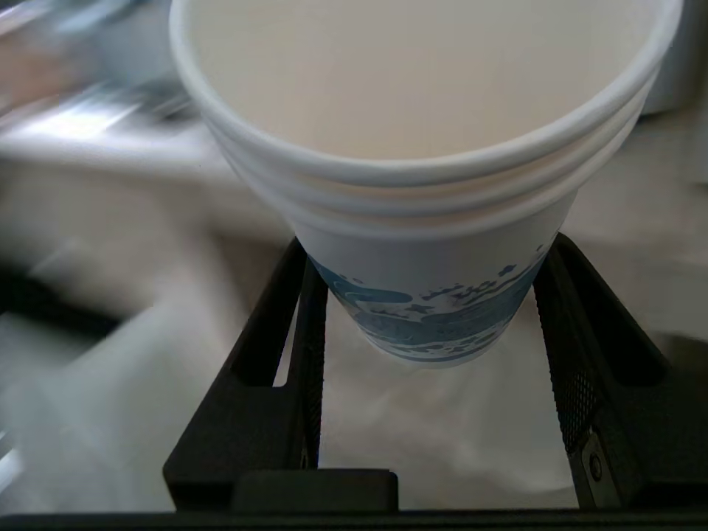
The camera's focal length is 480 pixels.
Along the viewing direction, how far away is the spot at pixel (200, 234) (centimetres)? About 96.8 centimetres
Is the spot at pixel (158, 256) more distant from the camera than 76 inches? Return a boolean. False
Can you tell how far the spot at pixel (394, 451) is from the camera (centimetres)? About 96.6 centimetres
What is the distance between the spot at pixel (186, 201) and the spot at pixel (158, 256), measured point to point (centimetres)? About 24.3 centimetres
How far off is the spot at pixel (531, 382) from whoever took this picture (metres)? About 0.788 metres
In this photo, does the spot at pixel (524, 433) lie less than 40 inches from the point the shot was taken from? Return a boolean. True
